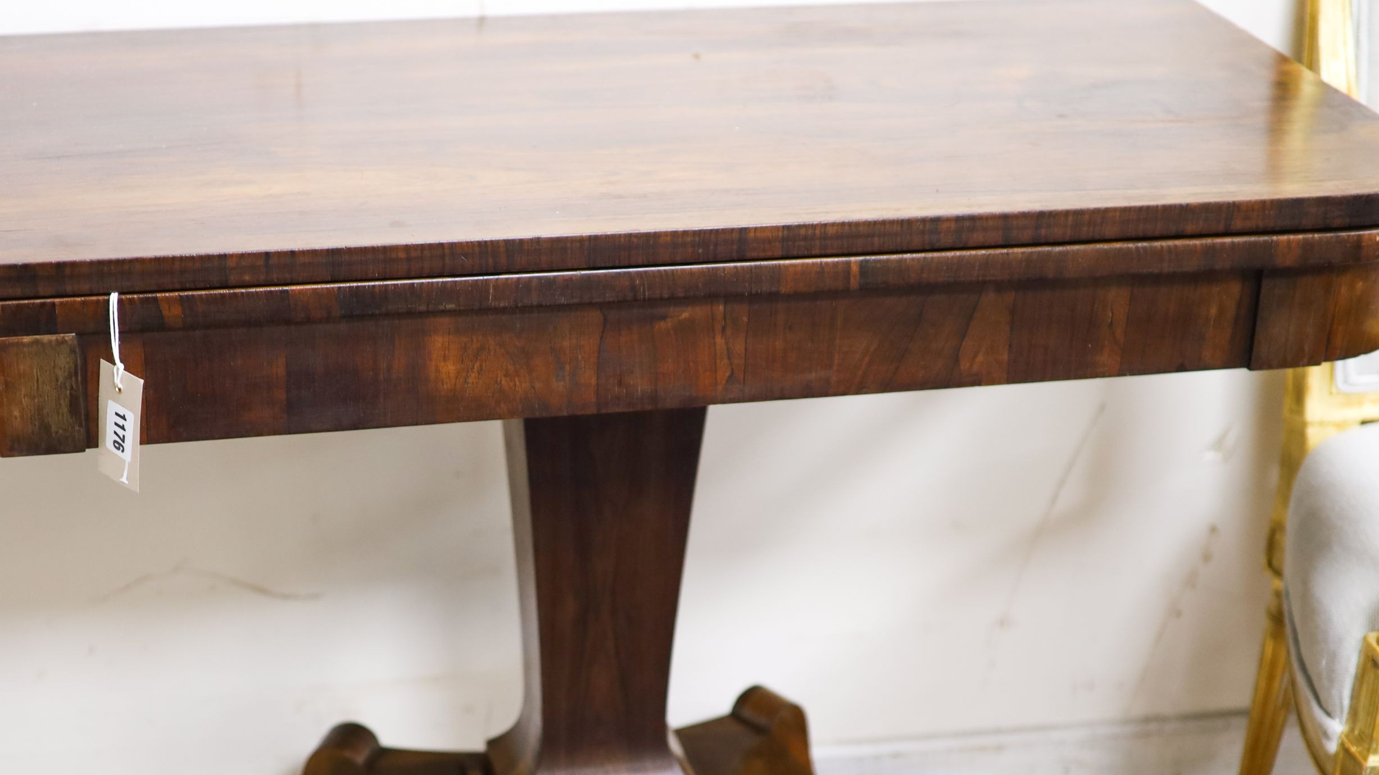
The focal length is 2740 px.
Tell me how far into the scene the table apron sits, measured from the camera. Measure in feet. 4.7
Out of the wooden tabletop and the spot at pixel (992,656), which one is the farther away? spot at pixel (992,656)
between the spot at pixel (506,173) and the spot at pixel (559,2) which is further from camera spot at pixel (559,2)
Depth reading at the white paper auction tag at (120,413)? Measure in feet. 4.5
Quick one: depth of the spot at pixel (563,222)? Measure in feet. 4.6
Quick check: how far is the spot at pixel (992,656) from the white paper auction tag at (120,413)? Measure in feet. 3.0
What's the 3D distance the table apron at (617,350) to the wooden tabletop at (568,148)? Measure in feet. 0.5
